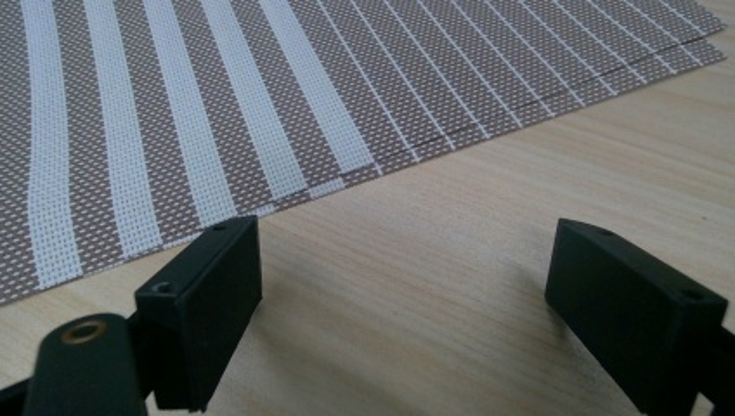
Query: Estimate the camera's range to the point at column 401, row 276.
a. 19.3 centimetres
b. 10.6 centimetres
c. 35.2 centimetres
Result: b
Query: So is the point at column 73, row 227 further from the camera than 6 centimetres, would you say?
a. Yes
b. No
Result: a
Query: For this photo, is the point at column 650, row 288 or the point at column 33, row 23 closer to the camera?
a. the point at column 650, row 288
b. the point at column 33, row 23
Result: a
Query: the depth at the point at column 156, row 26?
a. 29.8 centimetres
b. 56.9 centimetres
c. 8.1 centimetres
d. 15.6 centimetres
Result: d
